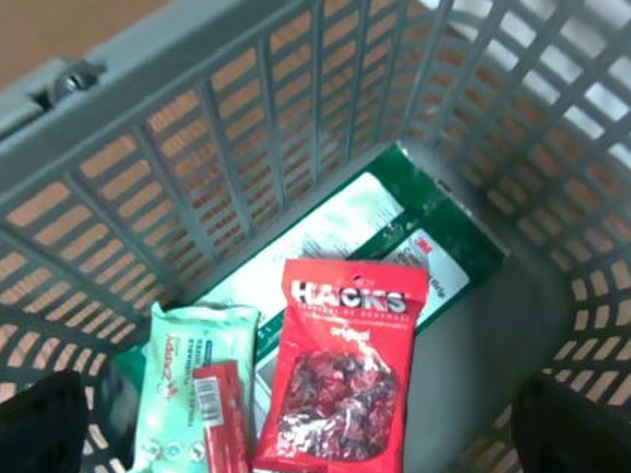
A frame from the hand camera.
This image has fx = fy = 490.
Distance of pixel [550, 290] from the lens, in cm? 41.6 centimeters.
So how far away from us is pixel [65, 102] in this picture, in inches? 7.1 inches.
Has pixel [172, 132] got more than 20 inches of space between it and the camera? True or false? False.
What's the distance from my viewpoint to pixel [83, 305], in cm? 29.7 centimeters.
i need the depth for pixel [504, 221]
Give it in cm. 43.3 centimeters.
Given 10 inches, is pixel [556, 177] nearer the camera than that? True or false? False.
